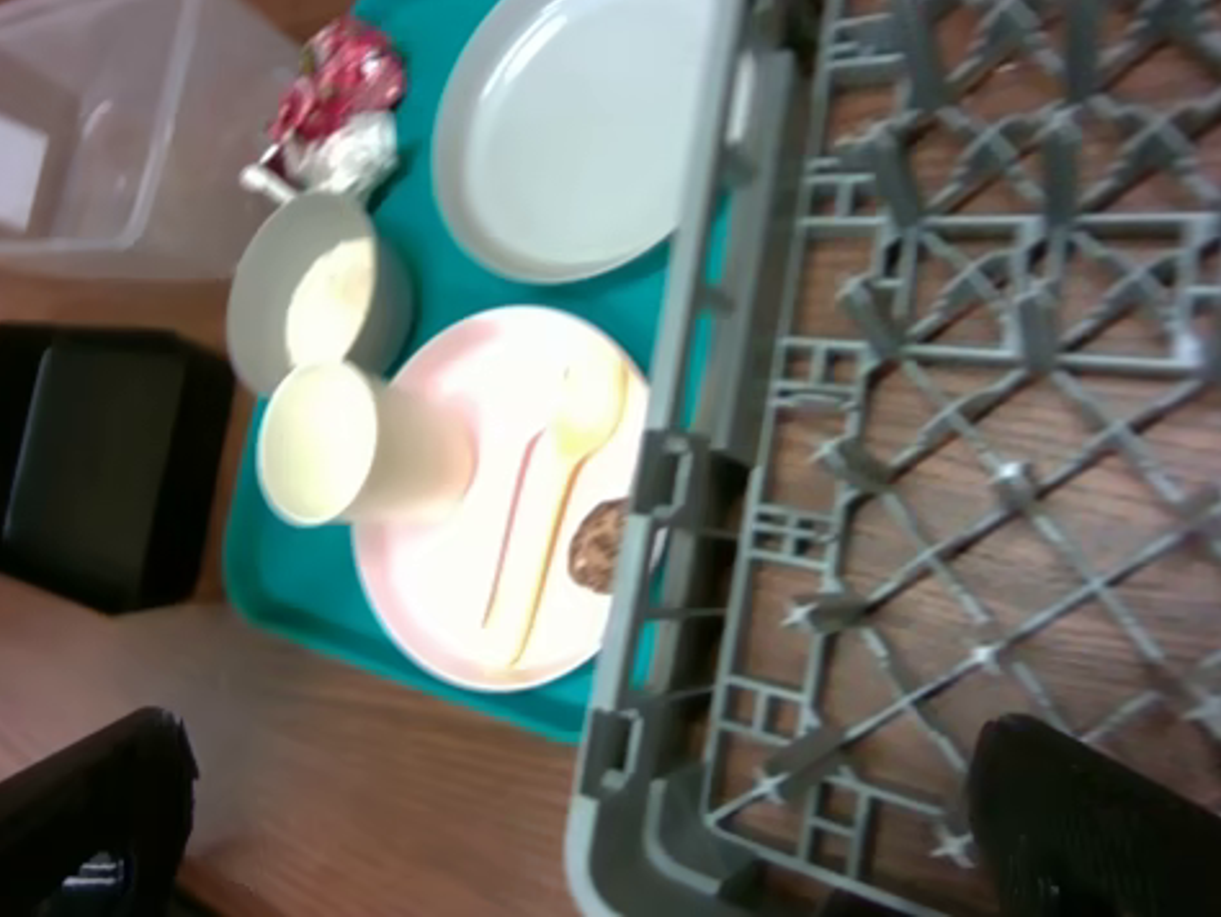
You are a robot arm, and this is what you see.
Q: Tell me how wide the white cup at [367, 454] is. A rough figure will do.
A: 68 mm
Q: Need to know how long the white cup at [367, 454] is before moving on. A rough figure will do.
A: 104 mm
